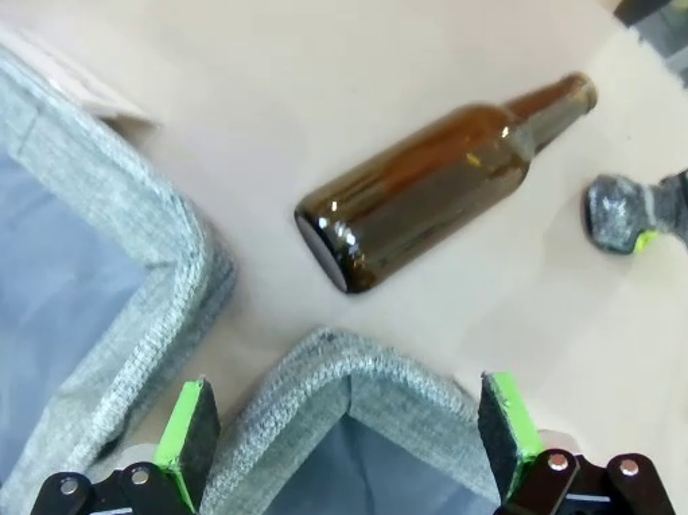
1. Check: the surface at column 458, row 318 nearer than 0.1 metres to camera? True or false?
False.
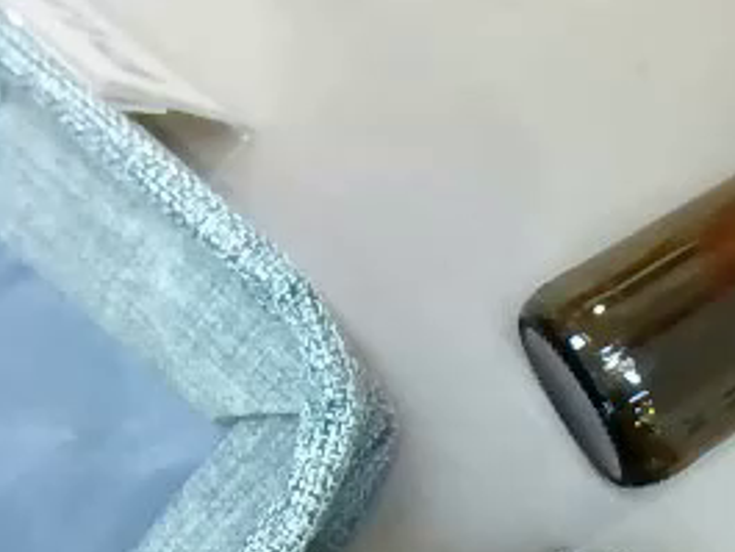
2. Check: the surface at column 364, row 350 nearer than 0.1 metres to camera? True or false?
False.
